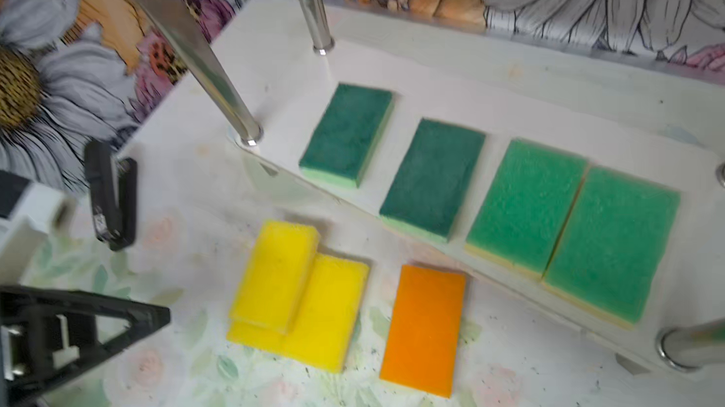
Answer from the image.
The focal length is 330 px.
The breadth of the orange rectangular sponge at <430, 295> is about 6.7 cm.
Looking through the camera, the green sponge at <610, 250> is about 26.3 cm away.
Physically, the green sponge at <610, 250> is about 11.6 cm in length.
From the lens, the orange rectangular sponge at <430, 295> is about 34.7 cm away.
